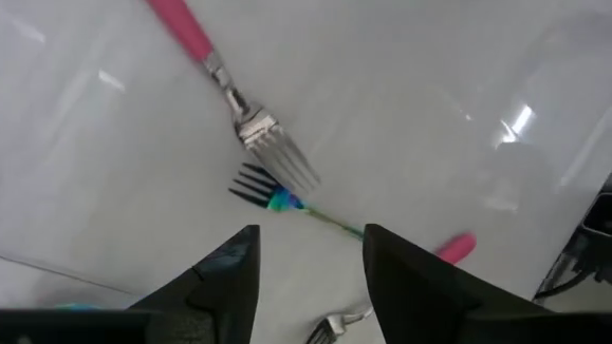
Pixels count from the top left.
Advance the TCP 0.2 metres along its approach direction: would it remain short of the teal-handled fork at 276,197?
No
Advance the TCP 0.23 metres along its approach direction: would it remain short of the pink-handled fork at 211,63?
No
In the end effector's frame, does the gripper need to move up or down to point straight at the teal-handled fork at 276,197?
down
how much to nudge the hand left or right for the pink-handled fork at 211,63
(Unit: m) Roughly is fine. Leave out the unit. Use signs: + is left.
0.05
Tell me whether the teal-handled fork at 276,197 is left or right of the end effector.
left
